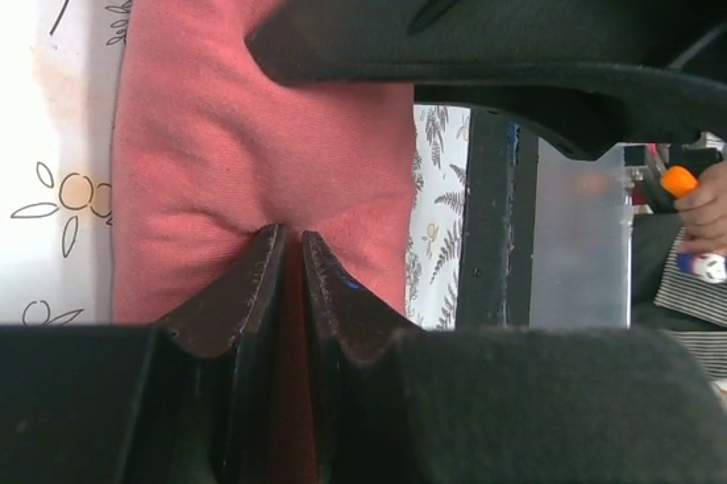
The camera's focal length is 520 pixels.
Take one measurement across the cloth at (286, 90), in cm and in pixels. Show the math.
Physical size ≈ 7.9 cm
Edge pixels: (119, 90), (411, 90)
Size in pixels = 411 - 119 = 292 px
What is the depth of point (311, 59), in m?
0.116
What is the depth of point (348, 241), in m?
0.147
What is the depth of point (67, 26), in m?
0.132
